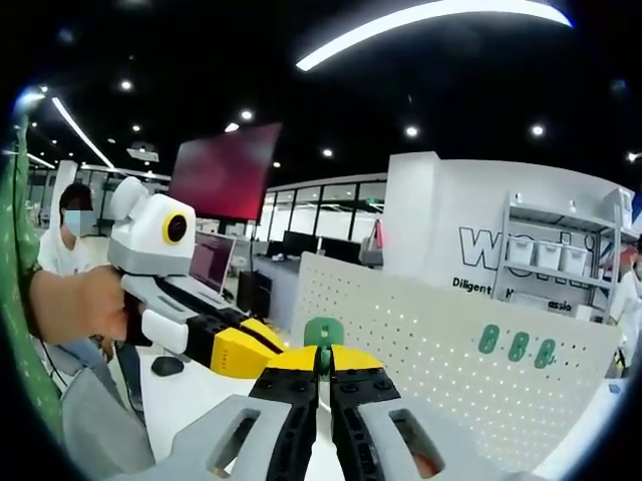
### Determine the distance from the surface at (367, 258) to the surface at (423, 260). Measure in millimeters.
My estimate is 733 millimeters.

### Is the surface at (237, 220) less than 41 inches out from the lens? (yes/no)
Yes.

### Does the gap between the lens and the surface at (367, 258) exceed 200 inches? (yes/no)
No.

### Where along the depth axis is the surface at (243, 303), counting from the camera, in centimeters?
It's roughly 262.7 centimeters from the lens.

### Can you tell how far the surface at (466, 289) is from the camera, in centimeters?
Somewhere near 210.5 centimeters.

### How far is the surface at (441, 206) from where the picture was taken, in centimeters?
I'd say 245.2 centimeters.

